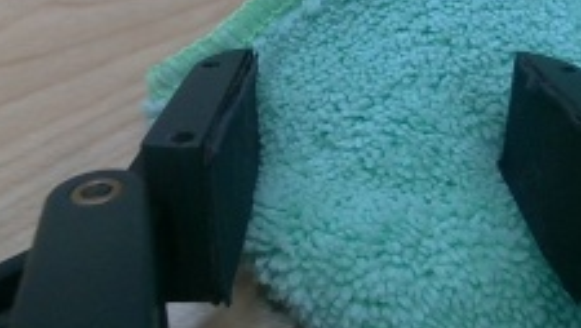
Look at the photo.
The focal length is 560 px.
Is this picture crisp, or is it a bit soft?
It's a bit soft and low in detail, though the lighting is even enough to make things out.
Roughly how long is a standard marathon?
About 42.2 kilometres, or 26.2 miles.
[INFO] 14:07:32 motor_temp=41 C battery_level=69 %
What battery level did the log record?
The log recorded a battery level of 69%.
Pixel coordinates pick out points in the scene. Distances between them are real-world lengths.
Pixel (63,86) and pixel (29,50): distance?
About 0.5 inches
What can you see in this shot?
A fluffy green cloth, two dark gripper fingers and a light wood-grain surface.
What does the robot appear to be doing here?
Perhaps picking up or handling a cloth.
